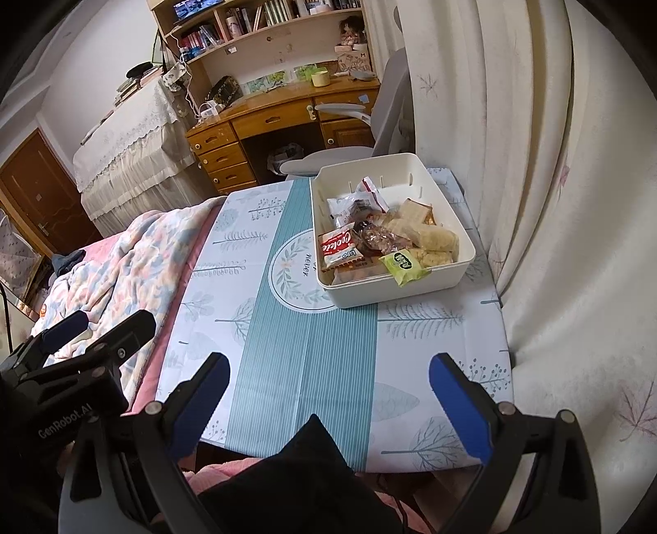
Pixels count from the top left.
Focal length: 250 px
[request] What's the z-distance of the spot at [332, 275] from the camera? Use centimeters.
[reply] 39.0 centimeters, roughly.
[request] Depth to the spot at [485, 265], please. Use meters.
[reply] Somewhere near 0.411 meters.
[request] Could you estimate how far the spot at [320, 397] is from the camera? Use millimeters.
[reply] Approximately 355 millimeters.
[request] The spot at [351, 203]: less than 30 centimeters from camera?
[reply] No
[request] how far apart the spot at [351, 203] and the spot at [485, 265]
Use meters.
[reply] Around 0.280 meters.
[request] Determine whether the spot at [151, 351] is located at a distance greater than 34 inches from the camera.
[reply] No
